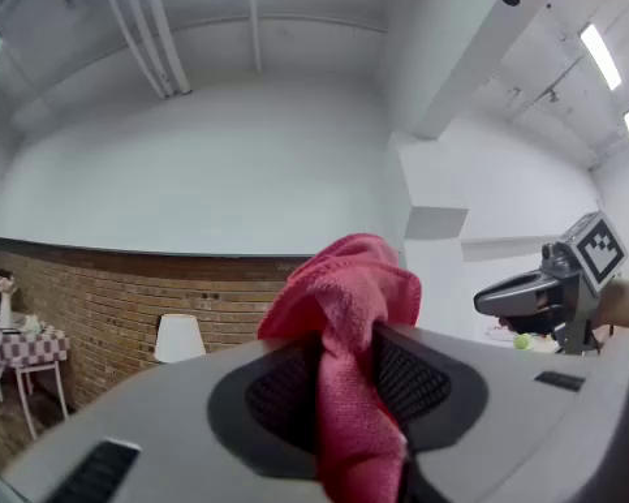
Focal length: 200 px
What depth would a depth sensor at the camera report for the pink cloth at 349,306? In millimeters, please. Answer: 103 millimeters
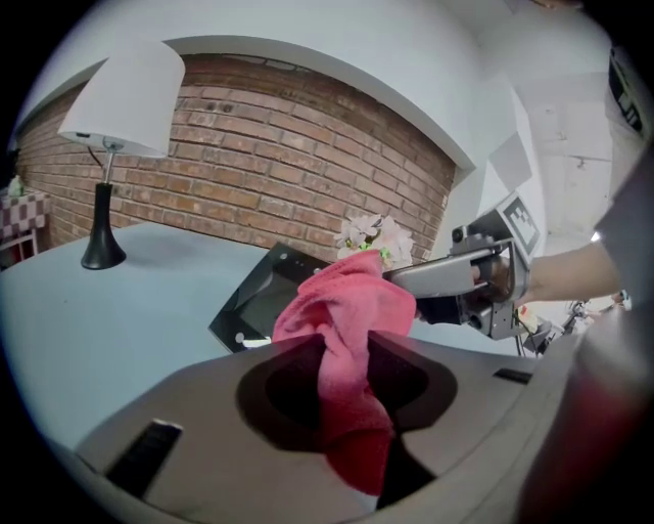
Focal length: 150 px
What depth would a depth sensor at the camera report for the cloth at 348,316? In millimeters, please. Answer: 96 millimeters
